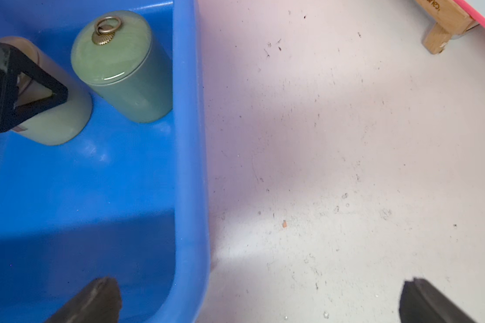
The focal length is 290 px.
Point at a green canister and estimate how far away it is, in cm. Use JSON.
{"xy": [123, 67], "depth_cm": 27.2}
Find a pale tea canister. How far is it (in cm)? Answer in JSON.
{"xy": [60, 117], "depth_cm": 32.4}
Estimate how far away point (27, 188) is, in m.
0.33
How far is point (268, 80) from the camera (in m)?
0.35
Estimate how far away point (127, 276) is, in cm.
27.8
